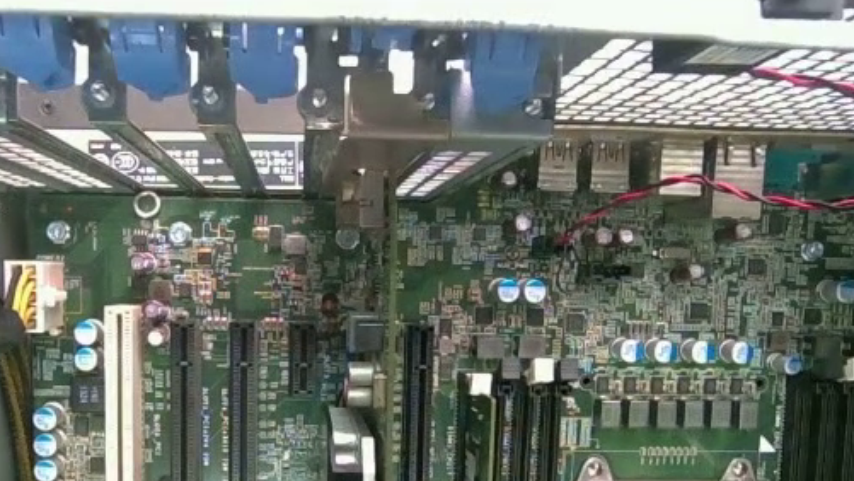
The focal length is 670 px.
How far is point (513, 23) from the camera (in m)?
0.085
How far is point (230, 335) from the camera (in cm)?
23.1
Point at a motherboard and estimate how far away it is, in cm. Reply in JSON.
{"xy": [571, 393], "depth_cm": 24.3}
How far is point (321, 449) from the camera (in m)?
0.241
